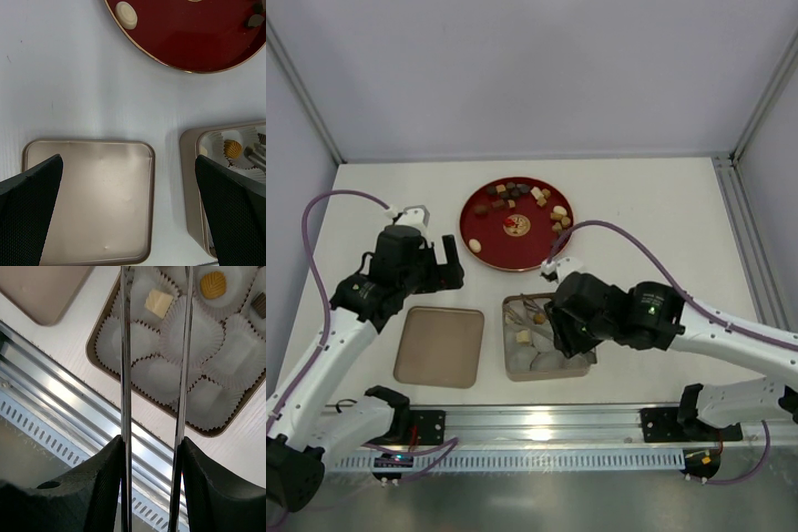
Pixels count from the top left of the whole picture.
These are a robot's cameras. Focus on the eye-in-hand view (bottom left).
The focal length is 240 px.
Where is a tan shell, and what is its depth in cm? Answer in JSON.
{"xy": [212, 284], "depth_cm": 25.8}
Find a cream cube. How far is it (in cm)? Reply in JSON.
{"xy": [156, 301], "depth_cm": 26.6}
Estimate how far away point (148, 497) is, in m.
0.371
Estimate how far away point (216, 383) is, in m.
0.282
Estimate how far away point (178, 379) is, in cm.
29.1
